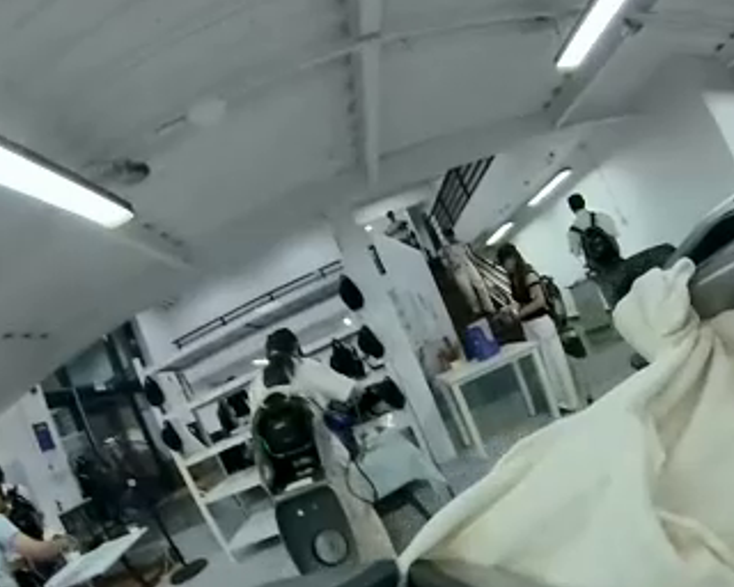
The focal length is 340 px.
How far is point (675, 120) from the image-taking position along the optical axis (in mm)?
2983

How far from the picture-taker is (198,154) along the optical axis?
235.9cm

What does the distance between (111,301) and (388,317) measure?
115.44 inches

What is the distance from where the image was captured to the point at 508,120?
137.36 inches

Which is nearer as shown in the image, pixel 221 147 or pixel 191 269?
pixel 221 147

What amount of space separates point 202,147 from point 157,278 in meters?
1.681

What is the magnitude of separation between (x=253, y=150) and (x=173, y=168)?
589 millimetres

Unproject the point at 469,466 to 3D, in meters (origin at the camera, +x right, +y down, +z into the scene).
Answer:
(0.844, 1.403, 2.509)

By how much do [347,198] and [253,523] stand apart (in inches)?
127.90

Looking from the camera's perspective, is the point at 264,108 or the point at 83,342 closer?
the point at 264,108

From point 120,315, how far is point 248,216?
1720 mm

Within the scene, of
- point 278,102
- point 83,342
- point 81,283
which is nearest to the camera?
point 278,102

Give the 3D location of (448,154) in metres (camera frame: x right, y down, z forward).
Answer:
(0.779, -1.405, 3.446)

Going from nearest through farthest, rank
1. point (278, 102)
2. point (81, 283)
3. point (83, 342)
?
point (278, 102)
point (81, 283)
point (83, 342)

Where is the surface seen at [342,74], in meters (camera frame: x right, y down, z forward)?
(-0.171, -1.456, 2.243)

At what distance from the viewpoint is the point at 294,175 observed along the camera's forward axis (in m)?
3.175

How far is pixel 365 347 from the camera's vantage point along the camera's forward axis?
2.561m

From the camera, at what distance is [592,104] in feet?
11.306

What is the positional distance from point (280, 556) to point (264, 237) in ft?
9.387

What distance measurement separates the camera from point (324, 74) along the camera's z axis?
2.184 meters

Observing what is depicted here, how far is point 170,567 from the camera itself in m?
2.613

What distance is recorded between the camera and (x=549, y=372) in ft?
8.901

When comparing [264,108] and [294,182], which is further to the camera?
[294,182]
